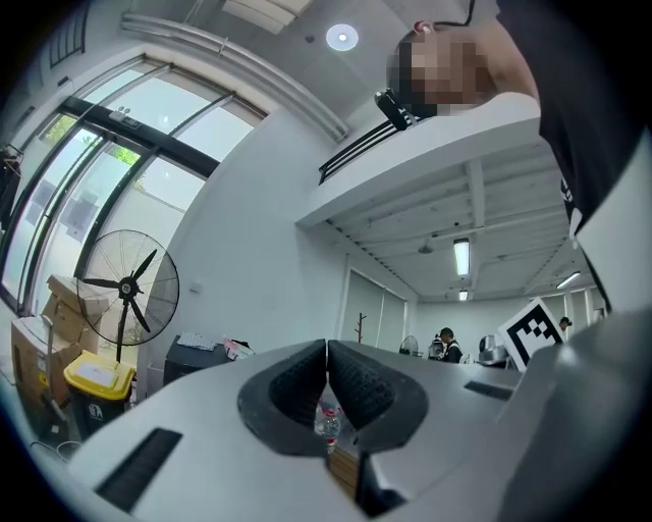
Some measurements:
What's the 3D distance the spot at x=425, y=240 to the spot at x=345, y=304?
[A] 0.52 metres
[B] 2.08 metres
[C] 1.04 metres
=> B
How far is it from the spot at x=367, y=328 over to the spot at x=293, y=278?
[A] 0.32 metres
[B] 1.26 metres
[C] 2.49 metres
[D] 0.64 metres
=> C
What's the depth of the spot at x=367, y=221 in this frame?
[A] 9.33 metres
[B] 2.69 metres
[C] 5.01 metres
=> B
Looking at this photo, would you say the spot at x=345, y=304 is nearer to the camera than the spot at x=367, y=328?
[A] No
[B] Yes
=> B
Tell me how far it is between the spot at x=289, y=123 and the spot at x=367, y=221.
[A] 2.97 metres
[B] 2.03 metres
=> A
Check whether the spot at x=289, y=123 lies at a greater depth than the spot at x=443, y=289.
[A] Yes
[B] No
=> B
